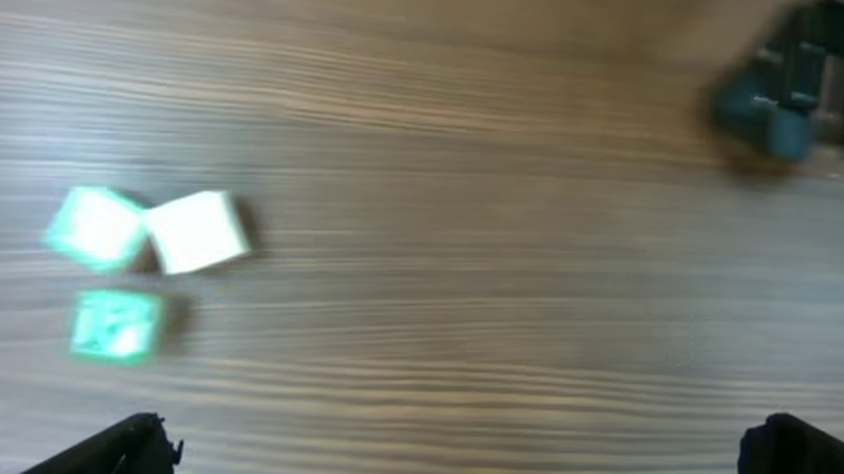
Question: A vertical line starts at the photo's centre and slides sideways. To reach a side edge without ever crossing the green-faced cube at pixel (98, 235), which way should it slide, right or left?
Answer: right

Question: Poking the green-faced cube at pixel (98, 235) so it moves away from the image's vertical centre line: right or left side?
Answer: right

